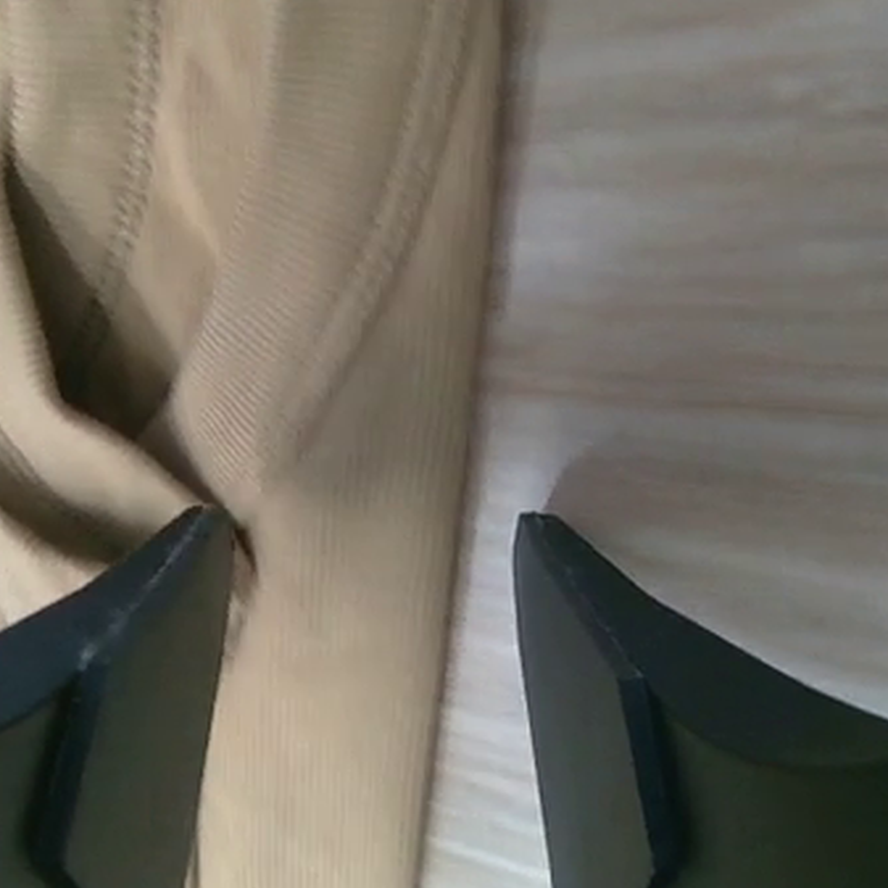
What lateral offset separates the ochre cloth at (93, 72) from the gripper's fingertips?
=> 4.2 cm left, approximately.
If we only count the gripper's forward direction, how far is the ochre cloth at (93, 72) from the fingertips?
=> It's 5.5 cm.
